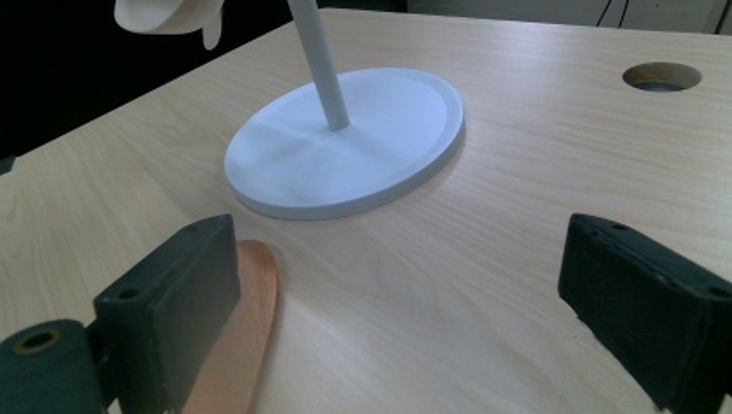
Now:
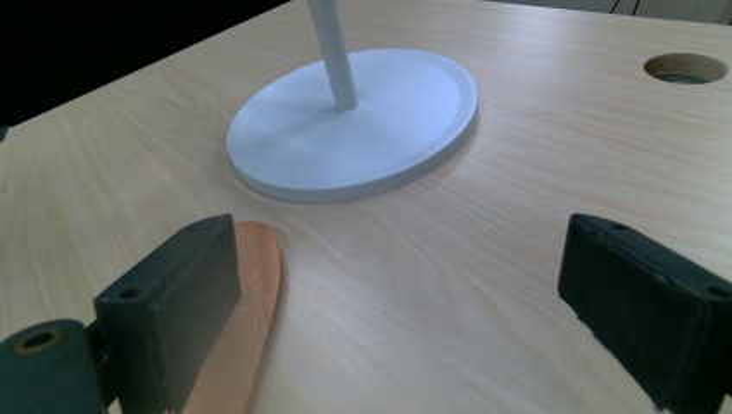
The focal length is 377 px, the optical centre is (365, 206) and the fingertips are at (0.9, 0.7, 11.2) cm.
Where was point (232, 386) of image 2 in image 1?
[231, 400]
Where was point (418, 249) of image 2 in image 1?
[409, 261]
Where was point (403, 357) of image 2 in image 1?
[395, 366]
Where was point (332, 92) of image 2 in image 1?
[324, 112]
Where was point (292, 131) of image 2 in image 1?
[288, 151]
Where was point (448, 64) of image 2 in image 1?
[434, 81]
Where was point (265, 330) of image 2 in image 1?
[262, 345]
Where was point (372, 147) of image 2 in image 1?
[363, 164]
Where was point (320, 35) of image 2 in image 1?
[309, 58]
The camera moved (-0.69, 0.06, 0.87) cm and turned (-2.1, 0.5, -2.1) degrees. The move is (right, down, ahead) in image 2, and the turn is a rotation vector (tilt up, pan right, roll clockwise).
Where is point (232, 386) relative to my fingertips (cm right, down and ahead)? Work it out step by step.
Same point in image 1: (231, 400)
Lens distortion: small
Without the rotation = (231, 400) rotated by (2.1, -0.5, 2.1) degrees = (223, 378)
Parallax in x = 223 - 232 = -9 px, too small to triangulate
Depth by eye ≈ 16.5 cm
Right of the camera = (x - centre x) * depth / focal length = (232 - 365) * 16.5 / 377 = -5.8 cm
Down from the camera = (y - centre y) * depth / focal length = (386 - 206) * 16.5 / 377 = 7.9 cm
Offset = (right, down, depth) - fingertips = (-5.8, 7.9, 16.5) - (0.9, 0.7, 11.2) = (-6.7, 7.2, 5.3) cm
Between the fingers? no
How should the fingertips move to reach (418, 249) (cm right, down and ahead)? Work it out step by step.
Same point in image 1: (409, 261)
Lens distortion: small
Without the rotation = (409, 261) rotated by (2.1, -0.5, 2.1) degrees = (404, 248)
Parallax in x = 404 - 418 = -14 px
Pixels from centre = 404 - 365 = 39 px
Depth = (focal length * move right - pixels from centre * move ahead) / parallax = (377 * (-0.69) - 39 * 0.87) / (-14) = (-260.13 - 33.93) / (-14) = -294.06 / (-14) = 21.0 cm
Right of the camera = (x - centre x) * depth / focal length = (418 - 365) * 21.0 / 377 = 3.0 cm
Down from the camera = (y - centre y) * depth / focal length = (249 - 206) * 21.0 / 377 = 2.4 cm
Offset = (right, down, depth) - fingertips = (3.0, 2.4, 21.0) - (0.9, 0.7, 11.2) = (2.1, 1.7, 9.8) cm
Between the fingers? no
